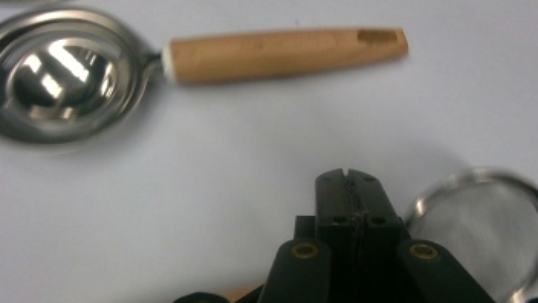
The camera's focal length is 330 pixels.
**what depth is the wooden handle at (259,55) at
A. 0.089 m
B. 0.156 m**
B.

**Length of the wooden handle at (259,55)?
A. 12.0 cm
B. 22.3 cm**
A.

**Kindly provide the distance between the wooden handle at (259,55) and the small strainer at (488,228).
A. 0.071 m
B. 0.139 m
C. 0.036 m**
B.

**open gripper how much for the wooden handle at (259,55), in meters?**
0.019 m.

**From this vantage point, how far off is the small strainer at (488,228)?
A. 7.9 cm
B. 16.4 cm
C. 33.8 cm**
B.

